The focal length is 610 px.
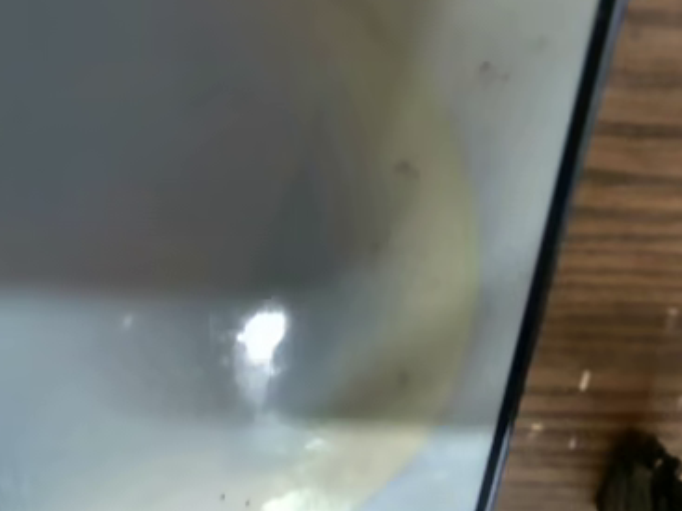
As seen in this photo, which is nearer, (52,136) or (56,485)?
(52,136)

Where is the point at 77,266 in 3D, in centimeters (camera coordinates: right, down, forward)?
(-3.0, 0.1, 6.6)

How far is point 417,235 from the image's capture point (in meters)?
0.070

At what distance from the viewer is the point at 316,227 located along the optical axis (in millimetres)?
68

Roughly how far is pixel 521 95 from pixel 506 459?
58 millimetres

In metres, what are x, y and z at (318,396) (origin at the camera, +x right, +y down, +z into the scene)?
(-0.003, 0.018, 0.078)

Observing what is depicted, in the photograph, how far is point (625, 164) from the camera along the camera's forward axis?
0.075 m

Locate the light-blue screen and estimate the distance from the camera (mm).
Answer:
(233, 222), 66 mm

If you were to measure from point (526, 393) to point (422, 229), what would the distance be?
36mm

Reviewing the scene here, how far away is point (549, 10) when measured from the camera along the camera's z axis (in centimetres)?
6.1

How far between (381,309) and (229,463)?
31 millimetres

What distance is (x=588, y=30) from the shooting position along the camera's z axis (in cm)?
6.3

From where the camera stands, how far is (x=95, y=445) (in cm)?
7.8

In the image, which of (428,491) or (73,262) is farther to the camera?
(428,491)

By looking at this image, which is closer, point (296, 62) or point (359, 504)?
point (296, 62)

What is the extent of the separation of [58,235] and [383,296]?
3.8 centimetres

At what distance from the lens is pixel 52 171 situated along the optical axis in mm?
61

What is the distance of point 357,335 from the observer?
0.246ft
